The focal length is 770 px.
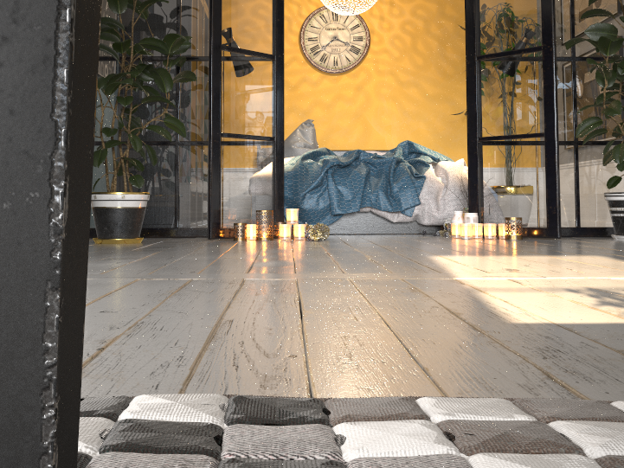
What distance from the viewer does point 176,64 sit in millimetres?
5013

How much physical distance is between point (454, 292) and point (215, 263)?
47.9 inches

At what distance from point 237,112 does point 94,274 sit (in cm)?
255

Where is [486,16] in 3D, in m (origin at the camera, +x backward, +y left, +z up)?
(-5.06, -1.18, 1.46)

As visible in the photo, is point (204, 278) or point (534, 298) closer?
point (534, 298)

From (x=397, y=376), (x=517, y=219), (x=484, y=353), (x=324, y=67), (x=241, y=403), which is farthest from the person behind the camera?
(x=324, y=67)

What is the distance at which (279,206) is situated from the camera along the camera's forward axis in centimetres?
513

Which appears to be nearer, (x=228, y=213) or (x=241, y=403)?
(x=241, y=403)

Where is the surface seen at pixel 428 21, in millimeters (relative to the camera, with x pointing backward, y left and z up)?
(-7798, -1218, 2207)

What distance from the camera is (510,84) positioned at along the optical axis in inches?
196

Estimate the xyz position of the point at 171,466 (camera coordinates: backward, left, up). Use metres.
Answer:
(-0.60, 0.11, -0.17)

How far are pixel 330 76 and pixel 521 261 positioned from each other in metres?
5.10

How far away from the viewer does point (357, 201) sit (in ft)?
18.1

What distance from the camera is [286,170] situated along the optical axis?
5.70m

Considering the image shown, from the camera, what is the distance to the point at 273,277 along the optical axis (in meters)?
2.39

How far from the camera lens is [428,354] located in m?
1.18

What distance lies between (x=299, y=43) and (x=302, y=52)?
95 millimetres

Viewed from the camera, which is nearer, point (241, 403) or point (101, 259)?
point (241, 403)

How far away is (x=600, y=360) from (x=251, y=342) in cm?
53

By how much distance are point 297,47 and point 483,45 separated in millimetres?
3039

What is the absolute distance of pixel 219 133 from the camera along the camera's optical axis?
15.5ft

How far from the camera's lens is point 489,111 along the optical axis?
509 cm

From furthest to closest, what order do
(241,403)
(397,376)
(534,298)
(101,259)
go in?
(101,259) → (534,298) → (397,376) → (241,403)
